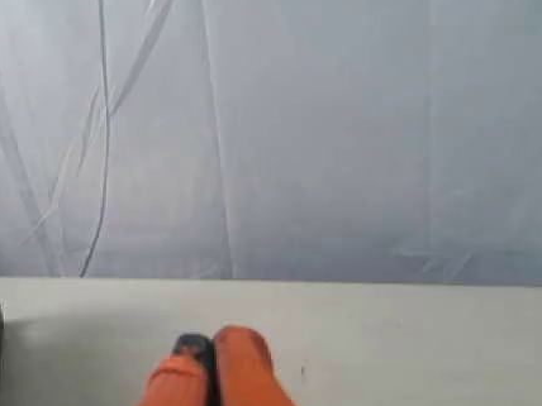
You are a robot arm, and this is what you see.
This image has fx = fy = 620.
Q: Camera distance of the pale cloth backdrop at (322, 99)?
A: 0.733 metres
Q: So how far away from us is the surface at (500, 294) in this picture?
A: 0.665 metres
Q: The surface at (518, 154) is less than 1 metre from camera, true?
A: yes
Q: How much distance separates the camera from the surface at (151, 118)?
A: 0.790 metres
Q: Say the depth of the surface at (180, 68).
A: 0.760 metres
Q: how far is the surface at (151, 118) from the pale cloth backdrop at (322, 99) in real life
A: 0.220 metres
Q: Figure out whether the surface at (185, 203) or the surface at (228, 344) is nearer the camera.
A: the surface at (228, 344)
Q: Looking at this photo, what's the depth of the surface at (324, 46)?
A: 0.713 metres
